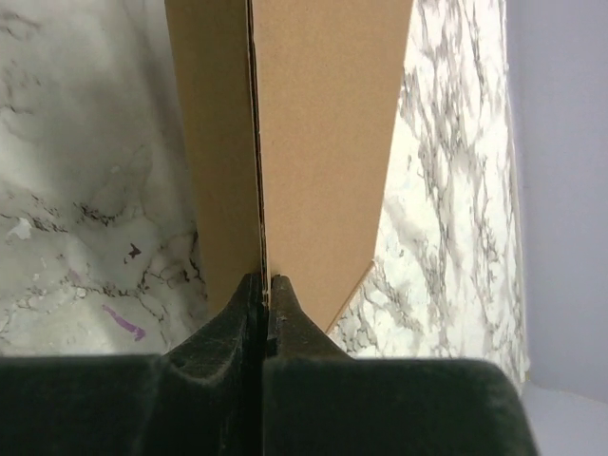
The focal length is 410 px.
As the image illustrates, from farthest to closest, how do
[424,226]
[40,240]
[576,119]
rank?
[576,119]
[424,226]
[40,240]

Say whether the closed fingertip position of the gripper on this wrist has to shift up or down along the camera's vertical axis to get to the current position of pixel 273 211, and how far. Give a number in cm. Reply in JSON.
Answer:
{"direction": "up", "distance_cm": 2.5}

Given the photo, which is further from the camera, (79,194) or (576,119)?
(576,119)

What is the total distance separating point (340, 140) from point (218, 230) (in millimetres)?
64

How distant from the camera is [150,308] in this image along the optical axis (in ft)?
0.638

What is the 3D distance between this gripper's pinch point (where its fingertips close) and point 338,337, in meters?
0.176

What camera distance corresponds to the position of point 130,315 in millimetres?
187

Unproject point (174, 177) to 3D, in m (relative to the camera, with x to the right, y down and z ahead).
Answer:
(-0.063, -0.025, 0.197)

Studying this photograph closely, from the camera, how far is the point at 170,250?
0.655 ft

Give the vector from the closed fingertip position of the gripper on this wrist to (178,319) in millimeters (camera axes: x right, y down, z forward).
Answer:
(-52, 27, 58)

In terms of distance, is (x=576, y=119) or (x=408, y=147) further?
(x=576, y=119)

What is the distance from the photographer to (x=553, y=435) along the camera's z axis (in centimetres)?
68.1

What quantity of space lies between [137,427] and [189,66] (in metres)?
0.106

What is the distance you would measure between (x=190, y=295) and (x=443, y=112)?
30.4cm

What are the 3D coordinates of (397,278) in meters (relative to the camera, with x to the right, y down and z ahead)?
(0.081, 0.044, 0.364)

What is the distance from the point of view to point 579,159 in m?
0.541

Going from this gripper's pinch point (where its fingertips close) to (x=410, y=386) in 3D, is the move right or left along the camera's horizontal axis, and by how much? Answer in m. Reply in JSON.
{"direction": "right", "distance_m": 0.021}

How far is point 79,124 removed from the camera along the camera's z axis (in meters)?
0.163

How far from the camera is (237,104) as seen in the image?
0.110 m

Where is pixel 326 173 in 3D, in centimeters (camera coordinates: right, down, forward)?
(0.9, -2.2, 16.6)

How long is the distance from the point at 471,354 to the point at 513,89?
343 mm

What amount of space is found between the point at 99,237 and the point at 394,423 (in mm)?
171

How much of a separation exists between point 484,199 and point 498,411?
513mm

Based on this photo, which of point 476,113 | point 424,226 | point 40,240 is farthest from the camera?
point 476,113

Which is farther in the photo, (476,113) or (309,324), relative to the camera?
(476,113)

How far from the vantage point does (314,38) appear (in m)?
0.127

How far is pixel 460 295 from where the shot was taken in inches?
18.67
